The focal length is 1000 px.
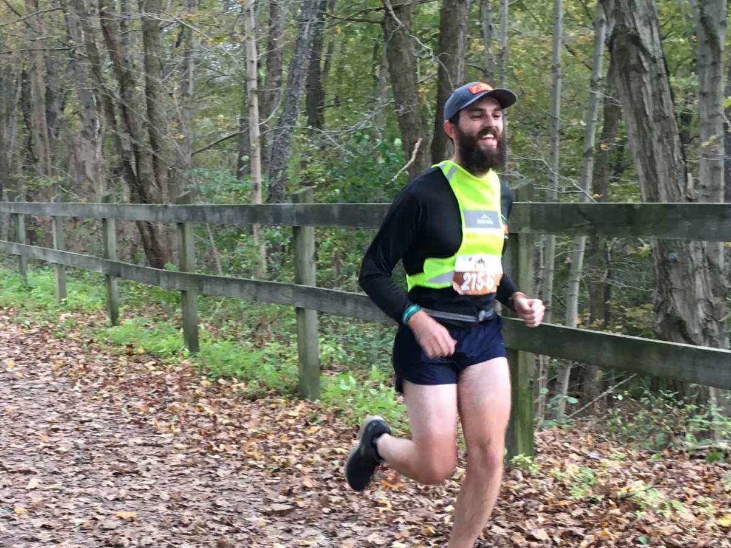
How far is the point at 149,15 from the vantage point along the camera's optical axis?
10.6m

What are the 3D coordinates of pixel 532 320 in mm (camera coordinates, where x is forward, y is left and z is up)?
(3613, -583, -164)

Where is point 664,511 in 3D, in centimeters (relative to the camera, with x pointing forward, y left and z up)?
(425, -121, -97)

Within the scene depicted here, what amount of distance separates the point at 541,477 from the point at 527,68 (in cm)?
1387

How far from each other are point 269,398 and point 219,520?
2.25 metres

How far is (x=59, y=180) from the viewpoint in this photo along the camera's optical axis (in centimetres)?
1776

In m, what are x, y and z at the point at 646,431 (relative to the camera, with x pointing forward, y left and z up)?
(6.40, -1.72, -0.97)

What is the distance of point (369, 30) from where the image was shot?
1751 cm

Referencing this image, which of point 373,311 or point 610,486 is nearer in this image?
point 610,486

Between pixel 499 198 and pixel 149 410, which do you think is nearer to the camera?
pixel 499 198

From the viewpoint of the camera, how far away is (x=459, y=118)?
343 centimetres

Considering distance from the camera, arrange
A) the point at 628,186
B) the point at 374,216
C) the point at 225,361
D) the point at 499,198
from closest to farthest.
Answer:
1. the point at 499,198
2. the point at 374,216
3. the point at 225,361
4. the point at 628,186

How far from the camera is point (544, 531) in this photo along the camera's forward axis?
4.18 m

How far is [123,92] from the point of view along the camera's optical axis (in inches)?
477

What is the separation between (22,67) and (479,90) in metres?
18.1

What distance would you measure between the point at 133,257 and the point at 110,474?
33.3 ft

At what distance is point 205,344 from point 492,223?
200 inches

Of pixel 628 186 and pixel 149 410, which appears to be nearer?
pixel 149 410

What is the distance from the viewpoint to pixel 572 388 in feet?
51.0

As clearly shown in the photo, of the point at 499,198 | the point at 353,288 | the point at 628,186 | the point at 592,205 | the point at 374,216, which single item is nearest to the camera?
the point at 499,198

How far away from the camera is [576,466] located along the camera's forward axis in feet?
15.9

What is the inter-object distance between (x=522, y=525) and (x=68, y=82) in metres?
16.3

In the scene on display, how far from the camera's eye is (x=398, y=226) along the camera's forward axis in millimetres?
3436
